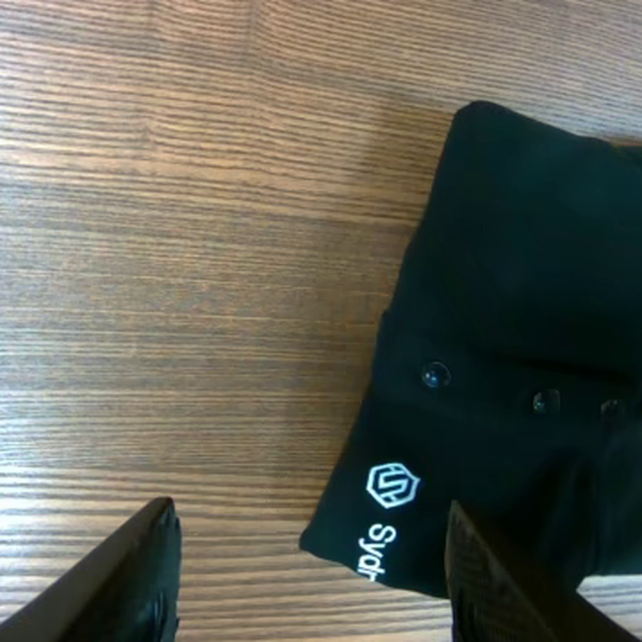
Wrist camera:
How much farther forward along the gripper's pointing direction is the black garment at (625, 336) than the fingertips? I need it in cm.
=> 14.5 centimeters.
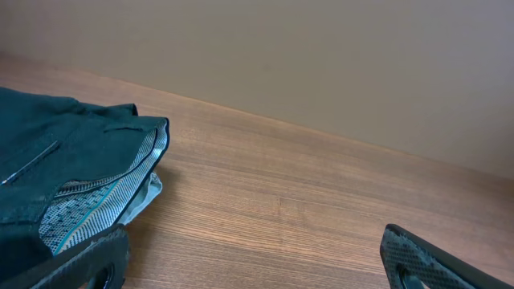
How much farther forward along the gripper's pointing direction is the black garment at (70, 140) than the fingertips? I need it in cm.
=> 15.4 centimeters.
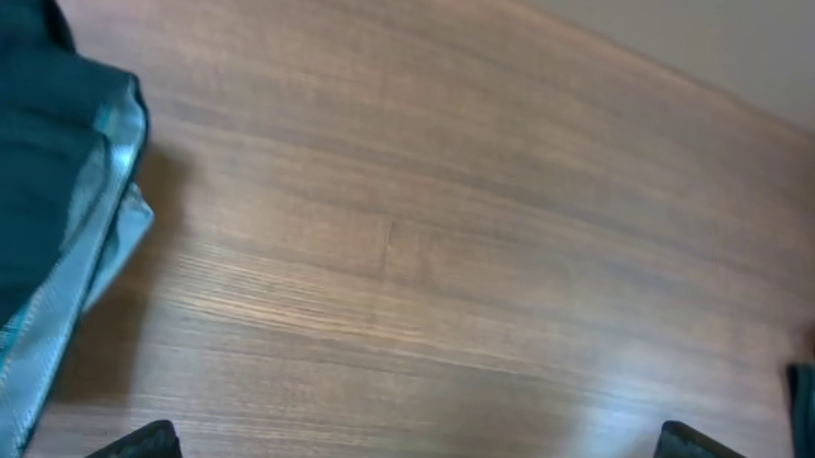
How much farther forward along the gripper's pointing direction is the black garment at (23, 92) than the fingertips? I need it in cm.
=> 19.2 centimeters.
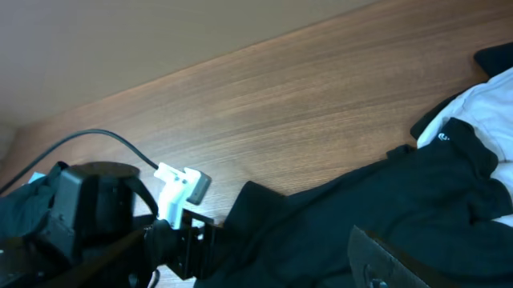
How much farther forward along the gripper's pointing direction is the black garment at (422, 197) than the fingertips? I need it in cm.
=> 20.5 centimeters.
